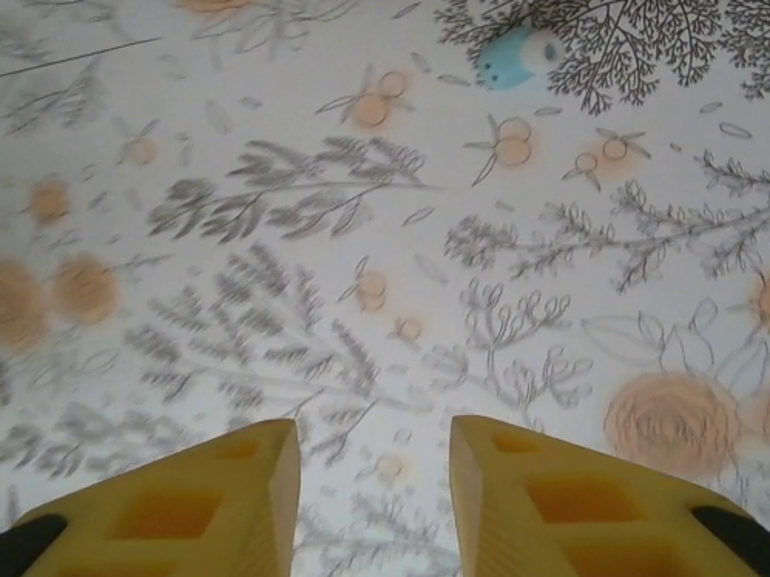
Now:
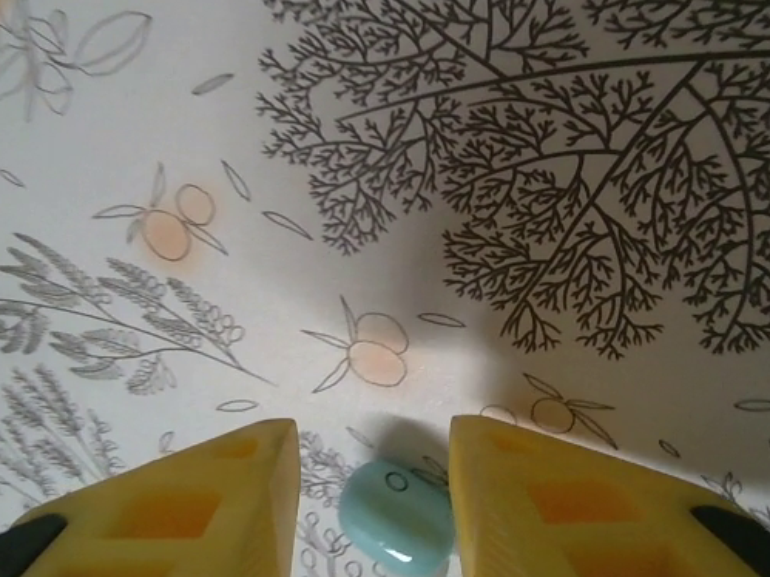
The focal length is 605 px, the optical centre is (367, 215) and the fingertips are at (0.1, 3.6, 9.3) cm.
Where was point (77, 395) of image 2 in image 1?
[287, 256]
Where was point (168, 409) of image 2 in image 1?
[365, 238]
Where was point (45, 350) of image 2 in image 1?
[261, 229]
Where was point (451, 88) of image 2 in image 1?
out of view
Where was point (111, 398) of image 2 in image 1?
[317, 248]
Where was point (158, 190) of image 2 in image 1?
[366, 81]
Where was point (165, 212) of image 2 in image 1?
[371, 94]
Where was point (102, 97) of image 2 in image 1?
[330, 33]
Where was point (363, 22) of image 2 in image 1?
out of view
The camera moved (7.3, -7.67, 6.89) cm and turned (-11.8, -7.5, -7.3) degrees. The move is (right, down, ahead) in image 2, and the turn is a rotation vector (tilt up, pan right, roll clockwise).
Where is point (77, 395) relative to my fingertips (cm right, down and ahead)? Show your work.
Same point in image 1: (287, 256)
Lens distortion: small
Without the rotation = (287, 256) rotated by (11.8, 7.5, 7.3) degrees = (370, 126)
Disparity in x = 370 - 77 = 293 px
Pixels from centre = 370 - 367 = 3 px
Depth = (focal length * move right - pixels from centre * move ahead) / disparity = (605 * 7.3 - 3 * 6.89) / 293 = (4416.5 - 20.67) / 293 = 4395.83 / 293 = 15.0 cm
Right of the camera = (x - centre x) * depth / focal length = (77 - 367) * 15.0 / 605 = -7.2 cm
Down from the camera = (y - centre y) * depth / focal length = (395 - 215) * 15.0 / 605 = 4.5 cm
Offset = (right, down, depth) - fingertips = (-7.2, 4.5, 15.0) - (0.1, 3.6, 9.3) = (-7.3, 0.9, 5.7) cm
Between the fingers? no
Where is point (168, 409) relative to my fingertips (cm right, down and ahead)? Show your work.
Same point in image 1: (365, 238)
Lens distortion: small
Without the rotation = (365, 238) rotated by (11.8, 7.5, 7.3) degrees = (450, 117)
Disparity in y = 117 - 409 = -292 px
Pixels from centre = 117 - 215 = -98 px
Depth = (focal length * move down - pixels from centre * move ahead) / disparity = (605 * (-7.67) - (-98) * 6.89) / (-292) = (-4640.35 - (-675.22)) / (-292) = -3965.13 / (-292) = 13.6 cm
Right of the camera = (x - centre x) * depth / focal length = (168 - 367) * 13.6 / 605 = -4.5 cm
Down from the camera = (y - centre y) * depth / focal length = (409 - 215) * 13.6 / 605 = 4.4 cm
Offset = (right, down, depth) - fingertips = (-4.5, 4.4, 13.6) - (0.1, 3.6, 9.3) = (-4.6, 0.8, 4.3) cm
Between the fingers? no
